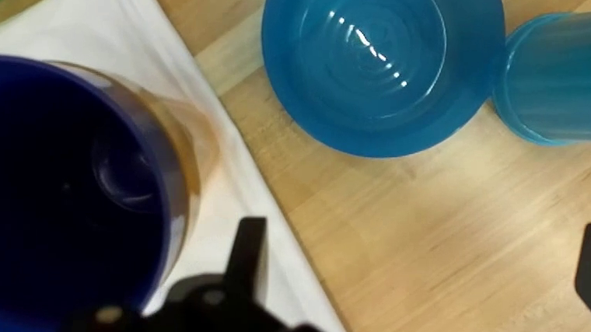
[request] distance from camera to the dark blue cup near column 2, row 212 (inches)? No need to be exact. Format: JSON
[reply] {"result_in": 8}
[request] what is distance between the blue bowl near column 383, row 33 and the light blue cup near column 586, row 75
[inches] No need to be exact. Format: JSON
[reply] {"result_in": 5}
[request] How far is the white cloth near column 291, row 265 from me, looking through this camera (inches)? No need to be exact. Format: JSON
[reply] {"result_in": 13}
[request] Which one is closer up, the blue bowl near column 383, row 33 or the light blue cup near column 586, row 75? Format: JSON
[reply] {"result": "light blue cup"}
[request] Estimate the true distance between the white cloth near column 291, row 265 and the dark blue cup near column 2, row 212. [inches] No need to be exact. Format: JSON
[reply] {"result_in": 7}
